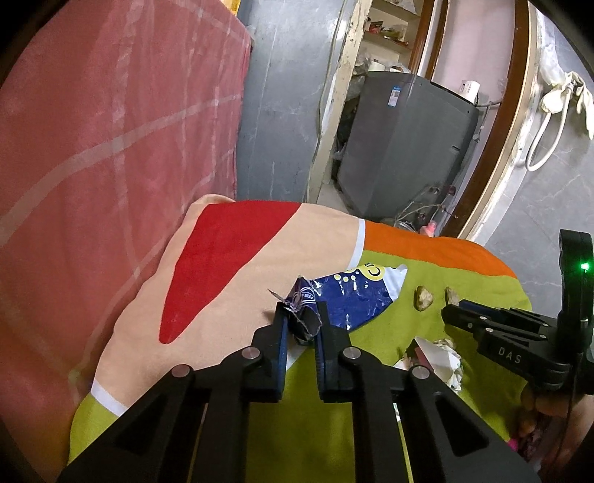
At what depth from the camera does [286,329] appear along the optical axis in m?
0.09

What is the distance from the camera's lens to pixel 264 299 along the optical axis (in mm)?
146

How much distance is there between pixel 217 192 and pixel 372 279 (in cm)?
29.2

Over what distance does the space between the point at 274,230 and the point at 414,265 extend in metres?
0.15

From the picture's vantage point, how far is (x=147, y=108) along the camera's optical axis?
10.8 cm

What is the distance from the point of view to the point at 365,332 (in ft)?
0.49

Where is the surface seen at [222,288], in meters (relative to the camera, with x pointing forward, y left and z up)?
(0.144, 0.050, -0.025)

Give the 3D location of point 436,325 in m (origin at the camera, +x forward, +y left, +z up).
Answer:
(0.170, -0.124, -0.068)

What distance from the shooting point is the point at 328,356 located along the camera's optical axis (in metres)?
0.08

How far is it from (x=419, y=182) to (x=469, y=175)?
0.28 meters

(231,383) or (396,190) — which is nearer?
(231,383)

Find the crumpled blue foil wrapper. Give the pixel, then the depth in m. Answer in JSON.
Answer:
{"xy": [353, 297], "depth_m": 0.151}

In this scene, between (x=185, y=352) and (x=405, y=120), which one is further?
(x=405, y=120)

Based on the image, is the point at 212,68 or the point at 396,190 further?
the point at 396,190

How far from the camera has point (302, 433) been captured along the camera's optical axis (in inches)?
3.38

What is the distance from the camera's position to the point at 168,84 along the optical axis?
0.391 ft

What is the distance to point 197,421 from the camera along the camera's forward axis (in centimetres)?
5.3

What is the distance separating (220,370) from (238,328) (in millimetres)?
61
